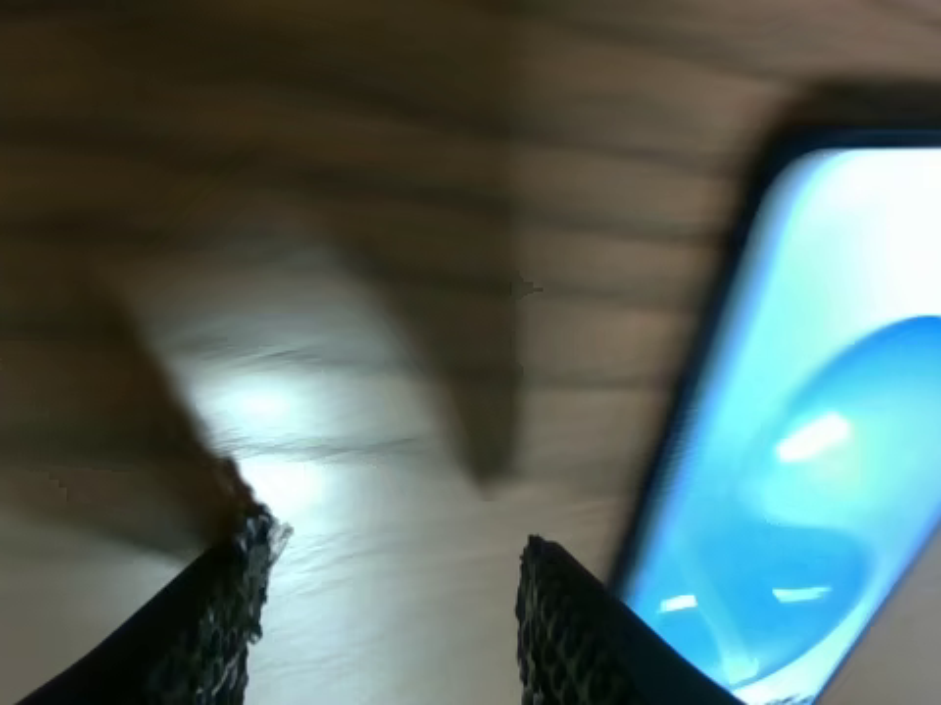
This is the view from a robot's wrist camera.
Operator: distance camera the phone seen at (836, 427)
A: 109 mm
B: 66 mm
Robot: A
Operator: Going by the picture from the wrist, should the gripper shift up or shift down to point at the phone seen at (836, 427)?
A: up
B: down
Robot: A
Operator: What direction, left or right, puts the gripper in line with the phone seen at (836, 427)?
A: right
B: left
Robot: A
